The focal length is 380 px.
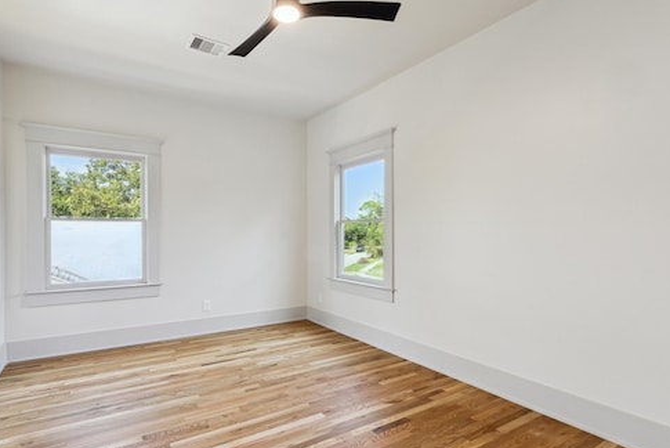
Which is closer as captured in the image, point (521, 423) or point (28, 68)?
point (521, 423)

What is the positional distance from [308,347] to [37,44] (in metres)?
3.62

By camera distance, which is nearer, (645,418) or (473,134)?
(645,418)

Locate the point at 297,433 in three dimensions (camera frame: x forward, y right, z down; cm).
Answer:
(230, -23, 129)

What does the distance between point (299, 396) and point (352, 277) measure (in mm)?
1960

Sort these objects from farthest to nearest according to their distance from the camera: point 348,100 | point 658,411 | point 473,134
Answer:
point 348,100, point 473,134, point 658,411

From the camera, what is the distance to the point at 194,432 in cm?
229

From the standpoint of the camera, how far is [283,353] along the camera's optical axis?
3.79 meters

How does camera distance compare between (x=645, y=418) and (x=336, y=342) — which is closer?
(x=645, y=418)

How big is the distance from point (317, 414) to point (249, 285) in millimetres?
2531

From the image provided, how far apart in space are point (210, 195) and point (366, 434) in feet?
10.7

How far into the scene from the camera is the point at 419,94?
3632mm

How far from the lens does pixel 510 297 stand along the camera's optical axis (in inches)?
112

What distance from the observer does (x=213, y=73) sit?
374 centimetres

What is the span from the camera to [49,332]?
11.9 feet

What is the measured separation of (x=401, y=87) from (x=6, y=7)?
3.14 metres

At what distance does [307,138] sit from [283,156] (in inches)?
17.6

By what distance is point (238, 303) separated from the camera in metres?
4.73

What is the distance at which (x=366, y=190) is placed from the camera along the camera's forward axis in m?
4.47

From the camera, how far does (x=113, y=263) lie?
13.3ft

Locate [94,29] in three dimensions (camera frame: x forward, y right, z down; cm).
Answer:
(293, -183, -147)

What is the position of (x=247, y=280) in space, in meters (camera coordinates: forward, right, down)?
(4.82, -1.11, 0.72)

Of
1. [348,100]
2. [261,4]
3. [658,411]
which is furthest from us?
[348,100]
